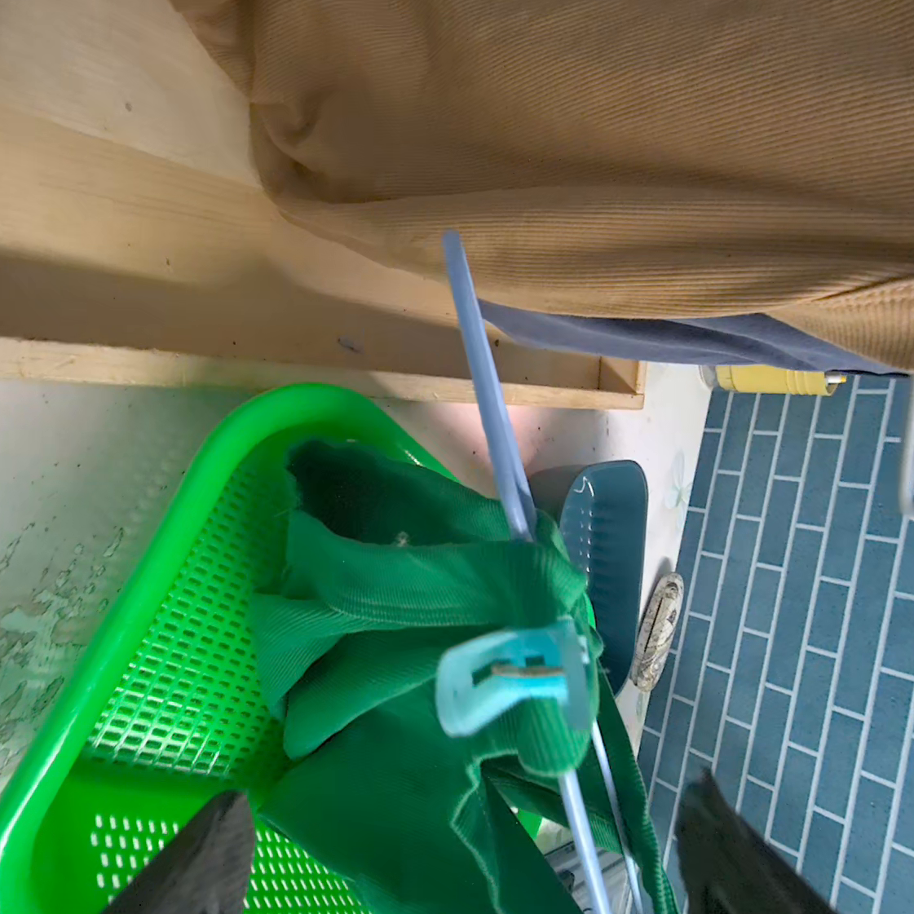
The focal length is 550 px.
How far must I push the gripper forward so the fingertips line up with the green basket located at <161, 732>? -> 0.163 meters
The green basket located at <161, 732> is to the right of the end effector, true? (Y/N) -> N
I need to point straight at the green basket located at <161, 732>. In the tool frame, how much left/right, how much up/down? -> 0.174 meters to the left, 0.177 meters down
